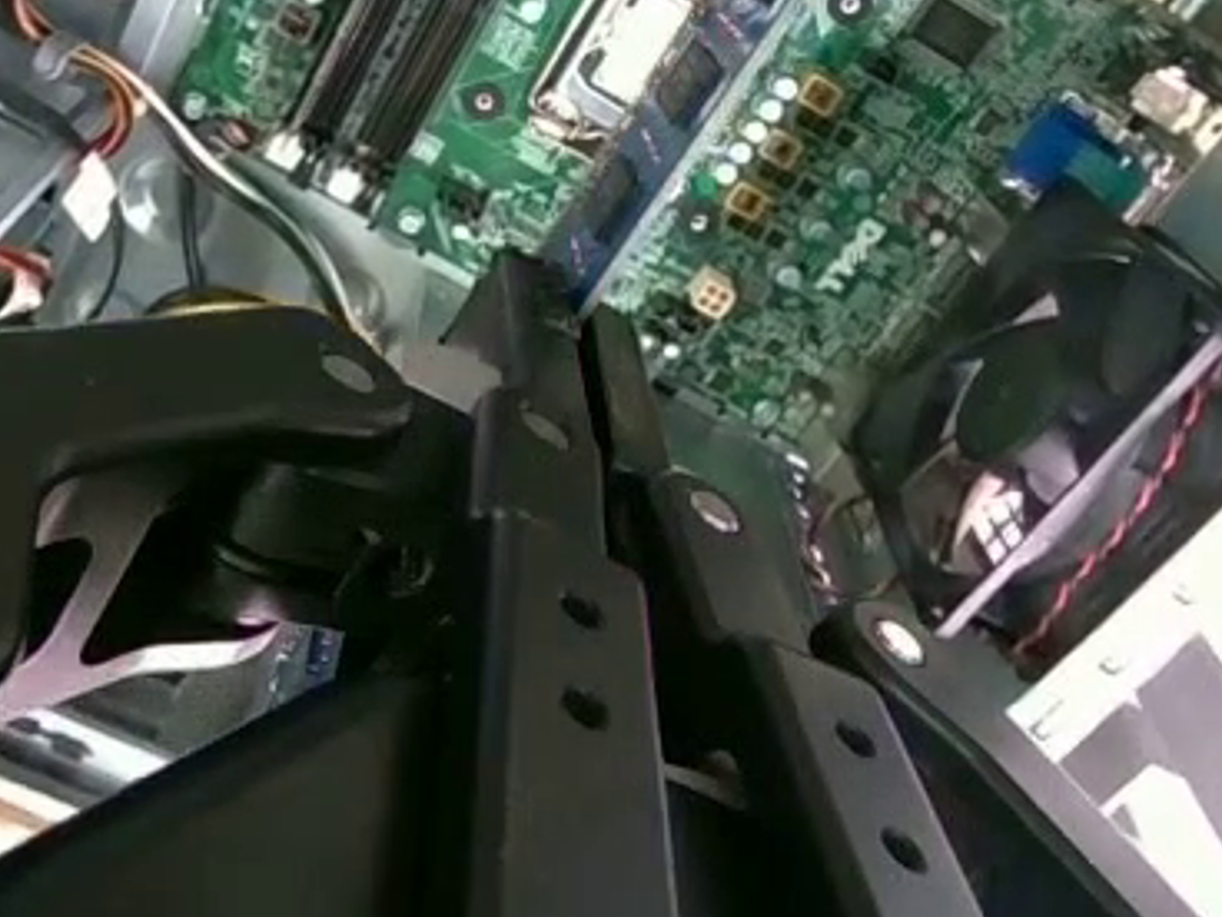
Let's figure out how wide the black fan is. 95 millimeters
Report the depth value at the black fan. 306 millimeters
